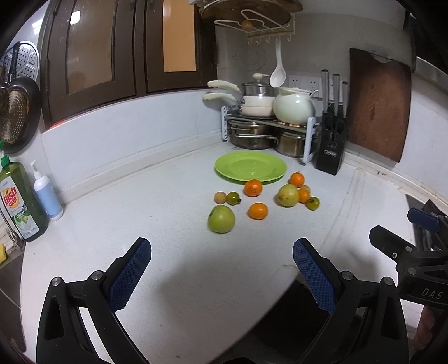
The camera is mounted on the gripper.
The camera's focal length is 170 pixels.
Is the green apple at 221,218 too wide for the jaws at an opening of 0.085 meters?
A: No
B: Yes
A
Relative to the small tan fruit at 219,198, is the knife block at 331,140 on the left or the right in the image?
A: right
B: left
A
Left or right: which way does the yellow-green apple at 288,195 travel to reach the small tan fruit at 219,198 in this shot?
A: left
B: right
A
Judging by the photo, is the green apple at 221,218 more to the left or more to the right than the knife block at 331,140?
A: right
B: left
B
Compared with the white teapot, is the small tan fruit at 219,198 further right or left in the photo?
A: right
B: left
B
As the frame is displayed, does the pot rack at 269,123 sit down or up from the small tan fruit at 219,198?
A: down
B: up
B
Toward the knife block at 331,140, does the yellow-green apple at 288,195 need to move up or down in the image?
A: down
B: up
B
